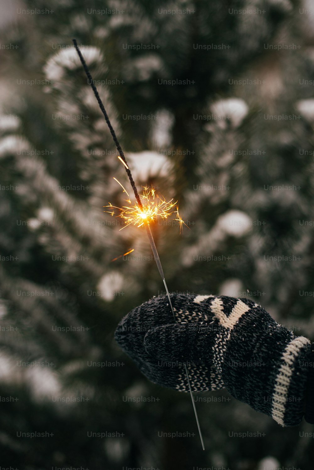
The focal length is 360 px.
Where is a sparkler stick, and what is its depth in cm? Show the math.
Pixel: (141, 205)
Opposite edges: (76, 42), (203, 448)
Size in the image = √((203 − 76)² + (448 − 42)²) = 425 px
Physical size ≈ 32.4 cm
Distance from the camera = focal length × physical size / size in the image = 360 × 32.4 / 425 = 27.4 cm
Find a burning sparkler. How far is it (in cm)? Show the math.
Pixel: (138, 208)
Opposite edges: (76, 42), (203, 448)
Size in the image = √((203 − 76)² + (448 − 42)²) = 425 px
Physical size ≈ 40.4 cm
Distance from the camera = focal length × physical size / size in the image = 360 × 40.4 / 425 = 34.2 cm
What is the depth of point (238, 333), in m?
0.286
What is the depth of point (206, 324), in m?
0.309
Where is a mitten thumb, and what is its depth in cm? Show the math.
Pixel: (181, 342)
Opposite edges: (144, 342), (213, 342)
Size in the image = 213 − 144 = 69 px
Physical size ≈ 5.8 cm
Distance from the camera = focal length × physical size / size in the image = 360 × 5.8 / 69 = 30.3 cm
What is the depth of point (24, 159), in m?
0.429
